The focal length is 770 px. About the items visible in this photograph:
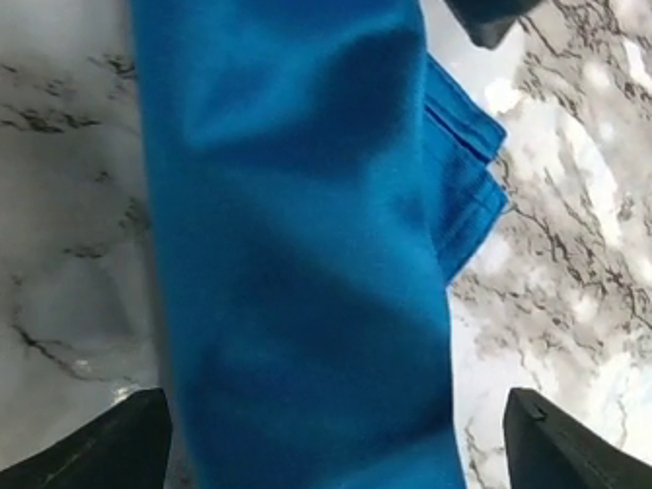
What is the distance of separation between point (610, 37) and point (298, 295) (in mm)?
114

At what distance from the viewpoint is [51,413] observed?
0.542 ft

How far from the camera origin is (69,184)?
153 mm

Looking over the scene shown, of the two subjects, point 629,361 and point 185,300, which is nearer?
point 185,300

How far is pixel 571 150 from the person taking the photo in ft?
0.66

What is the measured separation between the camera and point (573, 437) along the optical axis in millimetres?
110

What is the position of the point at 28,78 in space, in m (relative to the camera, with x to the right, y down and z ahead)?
(-0.055, -0.030, 0.145)

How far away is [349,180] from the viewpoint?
0.14m

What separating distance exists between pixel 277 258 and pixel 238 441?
0.118 ft

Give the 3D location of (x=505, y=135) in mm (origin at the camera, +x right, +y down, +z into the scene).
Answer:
(44, -26, 187)

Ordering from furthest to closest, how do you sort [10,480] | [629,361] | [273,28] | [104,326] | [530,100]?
[629,361] → [530,100] → [104,326] → [273,28] → [10,480]

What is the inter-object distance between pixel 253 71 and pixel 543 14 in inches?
3.36

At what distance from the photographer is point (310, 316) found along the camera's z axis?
0.14 metres

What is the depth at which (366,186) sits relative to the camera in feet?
0.47

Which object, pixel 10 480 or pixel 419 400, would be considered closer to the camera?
pixel 10 480

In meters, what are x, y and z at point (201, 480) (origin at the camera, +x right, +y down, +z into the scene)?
(-0.025, 0.047, 0.150)

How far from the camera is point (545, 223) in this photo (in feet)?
0.68

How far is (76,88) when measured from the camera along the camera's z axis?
5.87 inches

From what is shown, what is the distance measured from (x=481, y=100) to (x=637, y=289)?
0.09 m

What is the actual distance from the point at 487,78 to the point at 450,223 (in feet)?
0.12

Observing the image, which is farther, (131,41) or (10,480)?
(131,41)

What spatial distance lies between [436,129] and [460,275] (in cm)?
4.3

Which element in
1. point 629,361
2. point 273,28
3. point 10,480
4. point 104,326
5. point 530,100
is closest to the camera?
point 10,480
